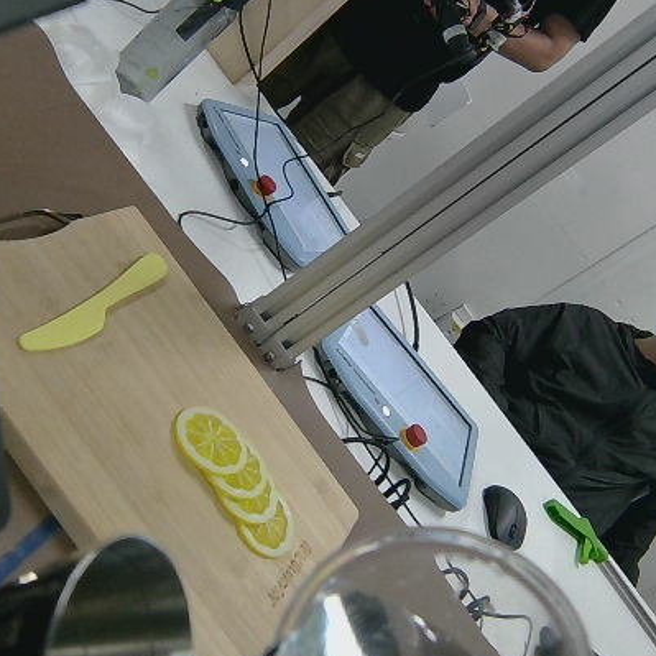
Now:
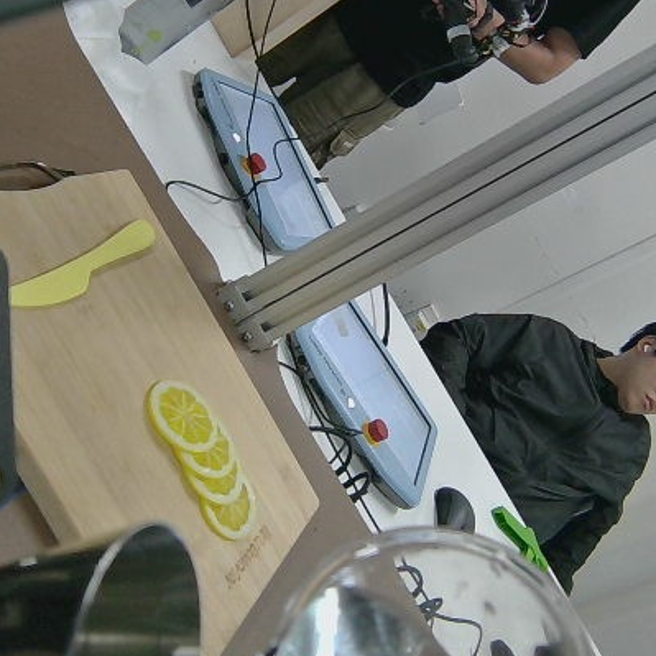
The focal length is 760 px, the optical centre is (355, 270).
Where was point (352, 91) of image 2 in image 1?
[357, 102]
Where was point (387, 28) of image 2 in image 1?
[383, 36]
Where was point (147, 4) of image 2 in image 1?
[142, 43]
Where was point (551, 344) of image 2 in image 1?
[587, 331]
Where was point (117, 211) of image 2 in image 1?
[127, 247]
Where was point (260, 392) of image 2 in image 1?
[288, 409]
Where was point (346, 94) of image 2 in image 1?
[351, 106]
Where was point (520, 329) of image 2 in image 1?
[554, 319]
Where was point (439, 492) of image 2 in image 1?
[487, 491]
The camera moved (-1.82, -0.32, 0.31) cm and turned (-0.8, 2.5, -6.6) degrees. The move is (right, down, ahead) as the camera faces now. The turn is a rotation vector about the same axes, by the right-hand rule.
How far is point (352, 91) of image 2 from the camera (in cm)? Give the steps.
Match in image 1: (357, 102)
Lens distortion: small
With the camera's turn undone = (357, 102) rotated by (0.8, -2.5, 6.6) degrees = (344, 90)
Parallax in x = 344 - 352 = -8 px, too small to triangulate
Depth ~ 164.9 cm
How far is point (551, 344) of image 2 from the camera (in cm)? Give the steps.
Match in image 1: (587, 331)
Lens distortion: small
With the camera's turn undone = (587, 331) rotated by (0.8, -2.5, 6.6) degrees = (543, 344)
Parallax in x = 543 - 551 = -8 px, too small to triangulate
Depth ~ 182.8 cm
